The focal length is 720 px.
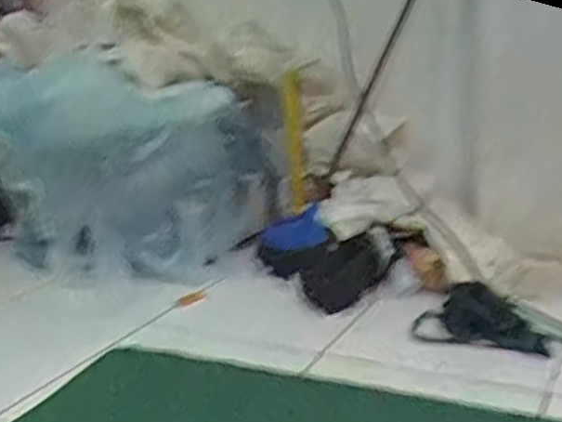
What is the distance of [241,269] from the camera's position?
1.678m

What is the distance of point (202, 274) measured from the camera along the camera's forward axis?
166.6 centimetres

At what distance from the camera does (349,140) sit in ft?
5.349

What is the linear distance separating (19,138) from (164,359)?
0.691m

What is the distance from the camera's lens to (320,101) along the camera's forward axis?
162.8 centimetres

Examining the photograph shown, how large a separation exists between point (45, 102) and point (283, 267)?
2.058ft

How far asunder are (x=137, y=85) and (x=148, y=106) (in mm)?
51

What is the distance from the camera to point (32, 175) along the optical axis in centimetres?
163.7

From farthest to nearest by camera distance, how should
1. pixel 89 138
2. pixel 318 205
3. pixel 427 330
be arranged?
pixel 318 205 > pixel 89 138 > pixel 427 330

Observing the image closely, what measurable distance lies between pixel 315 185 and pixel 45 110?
2.095 ft

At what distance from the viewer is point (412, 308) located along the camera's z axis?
4.717ft

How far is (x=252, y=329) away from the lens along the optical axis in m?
1.626

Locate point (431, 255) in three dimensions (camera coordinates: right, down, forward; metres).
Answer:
(0.310, 0.091, 1.478)

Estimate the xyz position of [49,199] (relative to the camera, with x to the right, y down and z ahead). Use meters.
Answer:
(-0.517, -0.026, 1.628)

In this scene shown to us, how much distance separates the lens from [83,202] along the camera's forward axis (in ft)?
5.215

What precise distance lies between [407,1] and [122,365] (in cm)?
91.6

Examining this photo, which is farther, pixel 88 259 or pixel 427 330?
pixel 88 259

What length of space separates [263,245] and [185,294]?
0.211 metres

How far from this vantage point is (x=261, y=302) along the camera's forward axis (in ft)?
5.365

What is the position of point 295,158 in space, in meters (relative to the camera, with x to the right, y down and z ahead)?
(0.036, -0.127, 1.750)

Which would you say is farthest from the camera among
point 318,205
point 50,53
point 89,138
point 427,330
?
point 50,53

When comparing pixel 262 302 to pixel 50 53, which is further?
pixel 50 53

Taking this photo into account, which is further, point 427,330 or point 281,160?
point 281,160
